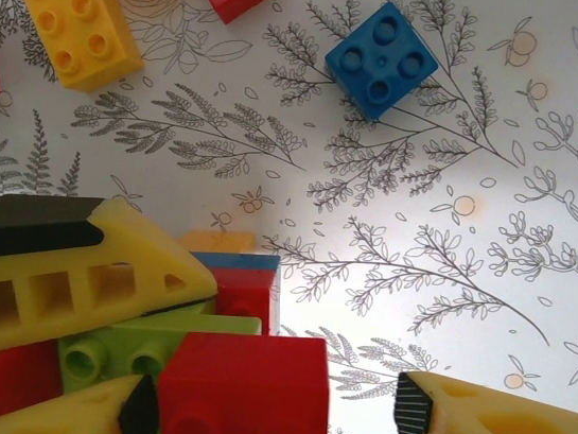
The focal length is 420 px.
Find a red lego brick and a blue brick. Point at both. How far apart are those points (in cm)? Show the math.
Red lego brick: pixel (243, 399), depth: about 7.5 cm
Blue brick: pixel (382, 61), depth: about 15.8 cm
Gap across the image: about 10.8 cm
Depth gap = 15.8 - 7.5 = 8.3 cm
Straight-line distance = sqrt(gap across the image^2 + depth gap^2) = sqrt(10.8^2 + 8.3^2) = 13.6 cm
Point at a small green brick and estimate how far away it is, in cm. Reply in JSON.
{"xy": [135, 346], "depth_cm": 9.6}
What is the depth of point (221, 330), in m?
0.10
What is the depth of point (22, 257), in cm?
8.2
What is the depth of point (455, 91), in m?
0.17
